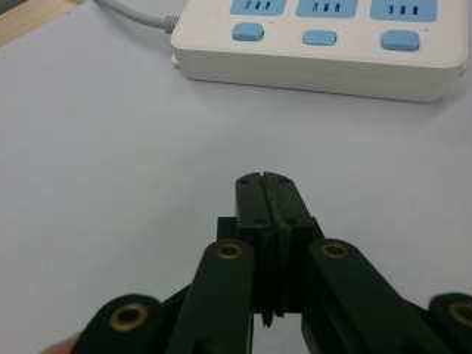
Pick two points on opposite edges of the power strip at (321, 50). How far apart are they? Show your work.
Physical size ≈ 16.1 cm
Opposite edges: (174, 50), (466, 50)
Size in the image = 466 - 174 = 292 px
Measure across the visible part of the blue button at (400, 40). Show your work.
Physical size ≈ 1.8 cm
Opposite edges: (382, 40), (419, 40)
Size in the image = 419 - 382 = 37 px
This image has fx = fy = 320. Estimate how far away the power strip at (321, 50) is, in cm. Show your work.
Depth = focal length × physical size / size in the image = 320 × 16.1 / 292 = 17.6 cm
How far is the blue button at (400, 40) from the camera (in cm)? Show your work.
Depth = focal length × physical size / size in the image = 320 × 1.8 / 37 = 15.6 cm
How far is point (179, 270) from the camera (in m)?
0.17
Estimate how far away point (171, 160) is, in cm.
19.6
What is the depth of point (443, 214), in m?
0.16
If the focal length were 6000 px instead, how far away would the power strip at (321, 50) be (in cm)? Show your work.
Depth = focal length × physical size / size in the image = 6000 × 16.1 / 292 = 330.8 cm
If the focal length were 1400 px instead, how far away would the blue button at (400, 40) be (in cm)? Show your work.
Depth = focal length × physical size / size in the image = 1400 × 1.8 / 37 = 68.1 cm
